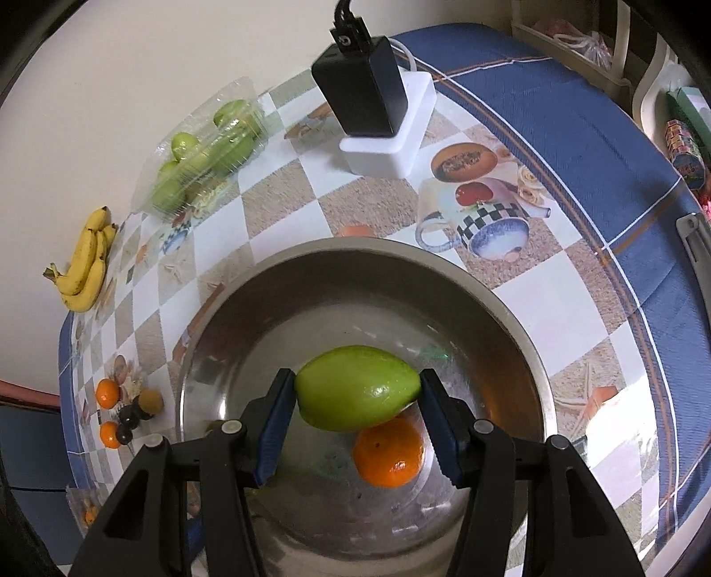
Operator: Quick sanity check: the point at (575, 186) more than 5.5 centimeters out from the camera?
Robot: yes
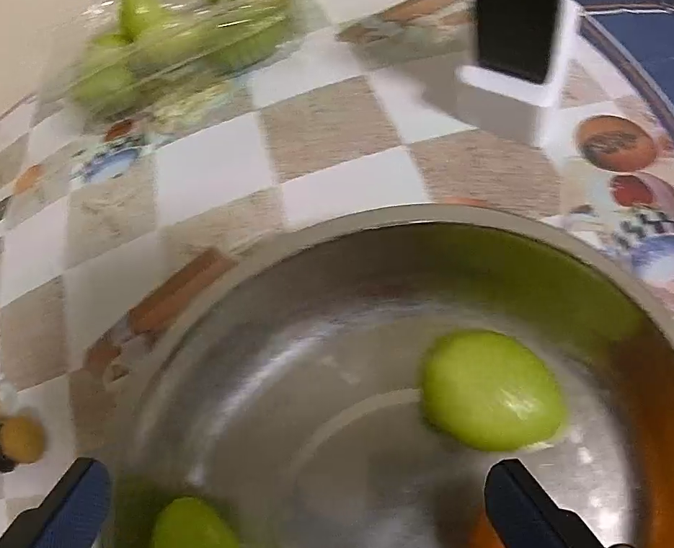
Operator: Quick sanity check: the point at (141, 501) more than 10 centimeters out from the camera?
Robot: yes
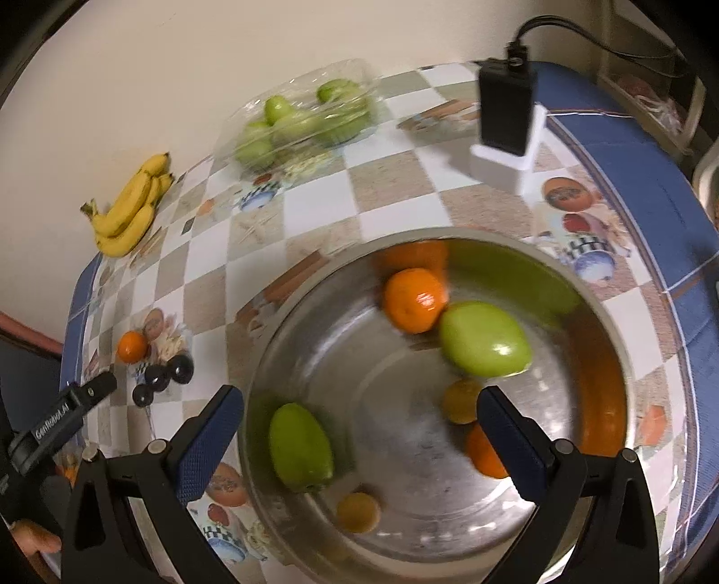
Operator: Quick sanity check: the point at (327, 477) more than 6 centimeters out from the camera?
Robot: yes
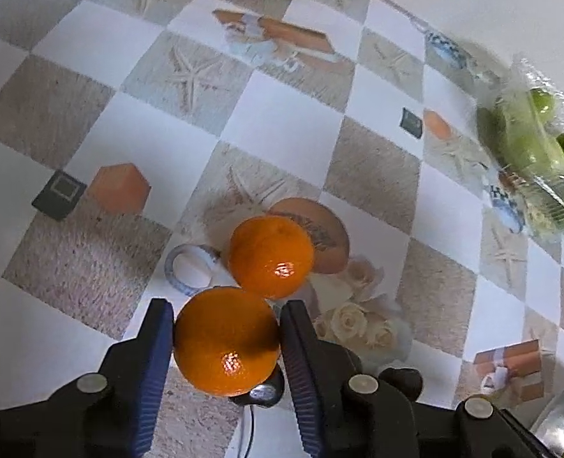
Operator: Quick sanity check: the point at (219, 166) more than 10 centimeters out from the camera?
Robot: yes
